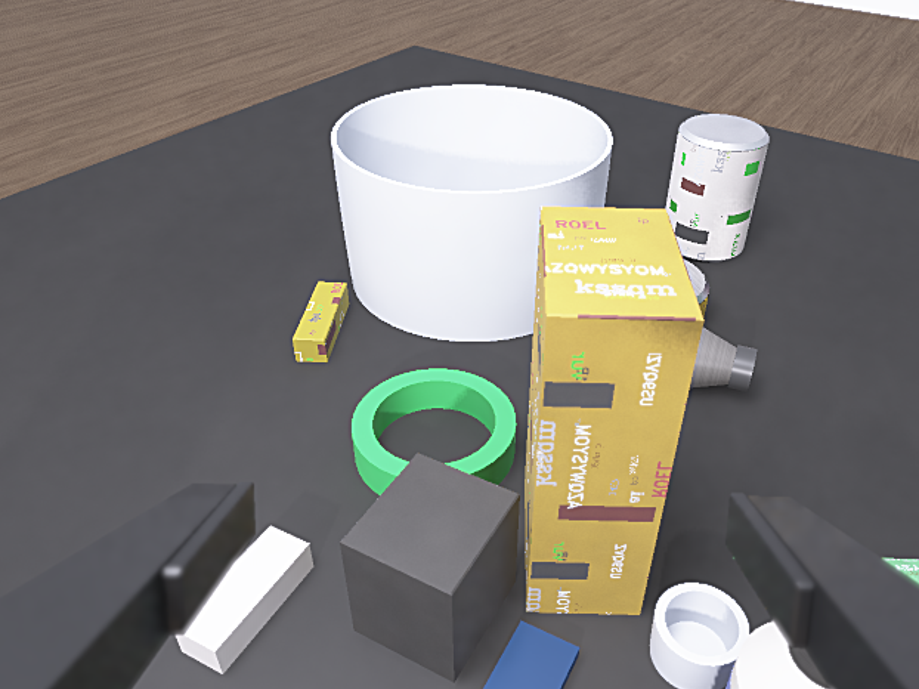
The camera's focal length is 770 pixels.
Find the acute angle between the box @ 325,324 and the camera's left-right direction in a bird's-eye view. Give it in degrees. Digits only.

85

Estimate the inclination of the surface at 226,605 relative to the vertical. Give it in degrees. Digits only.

90

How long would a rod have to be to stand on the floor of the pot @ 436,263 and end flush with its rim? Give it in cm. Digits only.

11.8

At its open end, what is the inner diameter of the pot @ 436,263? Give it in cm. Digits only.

20.5

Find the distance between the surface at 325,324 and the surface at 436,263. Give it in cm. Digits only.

9.4

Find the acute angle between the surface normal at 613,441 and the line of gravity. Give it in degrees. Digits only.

90

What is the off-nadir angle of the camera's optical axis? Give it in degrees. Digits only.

53

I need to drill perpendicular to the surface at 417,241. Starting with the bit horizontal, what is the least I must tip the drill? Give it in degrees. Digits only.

1

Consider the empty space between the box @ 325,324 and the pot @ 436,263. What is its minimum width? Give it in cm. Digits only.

0.9

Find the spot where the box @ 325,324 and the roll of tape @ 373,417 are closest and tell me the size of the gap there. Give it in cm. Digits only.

6.8

